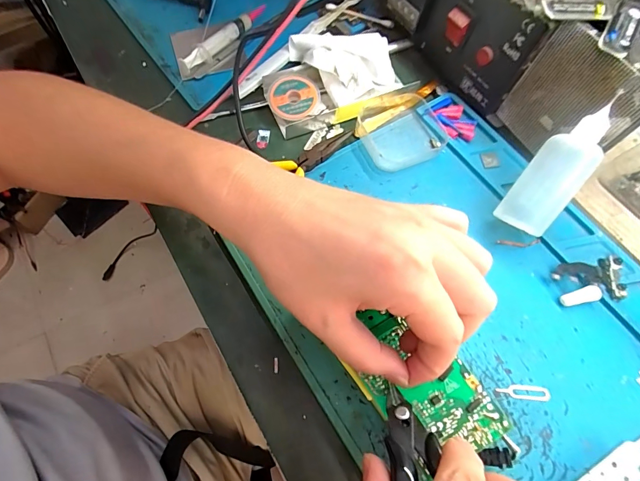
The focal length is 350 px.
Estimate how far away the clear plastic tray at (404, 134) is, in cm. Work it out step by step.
Endpoints: (373, 163), (436, 122)
Actual span ≈ 6.5 cm
Span in pixels = √((436 - 373)² + (163 - 122)²) = 75 px
Depth = focal length × actual span / span in pixels = 350 × 6.5 / 75 = 30.3 cm
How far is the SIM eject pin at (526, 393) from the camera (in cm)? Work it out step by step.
Endpoints: (495, 390), (550, 394)
Actual span ≈ 3.6 cm
Span in pixels = √((550 - 495)² + (394 - 390)²) = 55 px
Depth = focal length × actual span / span in pixels = 350 × 3.6 / 55 = 22.9 cm
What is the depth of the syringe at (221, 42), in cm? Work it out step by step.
Endpoints: (178, 67), (265, 8)
Actual span ≈ 10.2 cm
Span in pixels = √((265 - 178)² + (67 - 8)²) = 105 px
Depth = focal length × actual span / span in pixels = 350 × 10.2 / 105 = 34.0 cm
